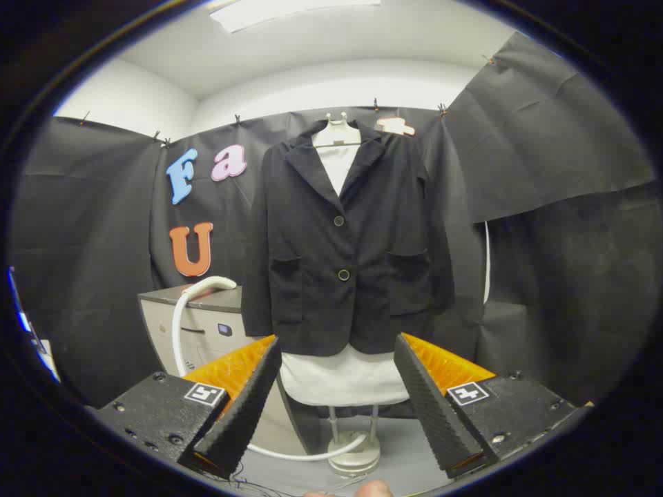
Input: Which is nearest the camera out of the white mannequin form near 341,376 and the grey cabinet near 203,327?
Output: the white mannequin form
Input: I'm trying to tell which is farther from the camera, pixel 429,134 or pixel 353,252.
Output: pixel 429,134
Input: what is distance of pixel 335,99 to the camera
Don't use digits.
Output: one hundred one centimetres
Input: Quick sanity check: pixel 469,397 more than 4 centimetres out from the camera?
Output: yes
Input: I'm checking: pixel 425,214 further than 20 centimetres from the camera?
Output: yes
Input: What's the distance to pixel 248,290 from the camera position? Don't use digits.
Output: forty-seven centimetres
